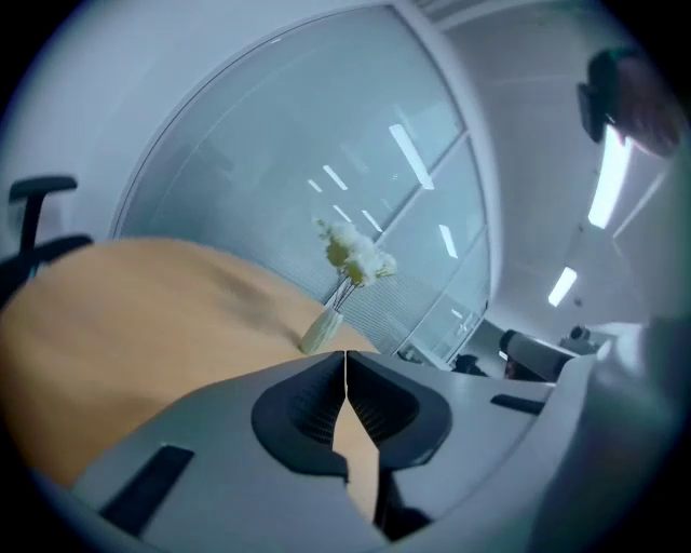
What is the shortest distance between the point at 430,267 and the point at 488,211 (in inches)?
41.39

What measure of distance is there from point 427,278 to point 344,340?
98.8 centimetres

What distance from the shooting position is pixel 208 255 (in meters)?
0.39

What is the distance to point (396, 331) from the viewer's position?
4.623 ft

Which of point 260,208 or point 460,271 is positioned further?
point 460,271

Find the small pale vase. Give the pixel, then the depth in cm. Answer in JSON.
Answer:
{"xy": [321, 329], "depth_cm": 35.0}

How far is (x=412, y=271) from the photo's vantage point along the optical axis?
1154 mm

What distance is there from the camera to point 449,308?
179.1 centimetres

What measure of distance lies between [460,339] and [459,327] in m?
0.74

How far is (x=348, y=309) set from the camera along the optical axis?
3.320 feet

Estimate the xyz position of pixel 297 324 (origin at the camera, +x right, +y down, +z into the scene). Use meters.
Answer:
(-0.140, 0.148, 0.454)

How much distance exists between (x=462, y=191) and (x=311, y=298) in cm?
137.5

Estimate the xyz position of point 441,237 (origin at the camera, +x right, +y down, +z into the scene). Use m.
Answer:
(0.744, -0.288, 1.149)

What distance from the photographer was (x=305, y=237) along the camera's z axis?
2.376 feet

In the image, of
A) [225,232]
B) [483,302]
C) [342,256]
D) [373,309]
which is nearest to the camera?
[342,256]

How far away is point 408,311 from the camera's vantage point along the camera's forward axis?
4.455 feet

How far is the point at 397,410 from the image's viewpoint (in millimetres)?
61
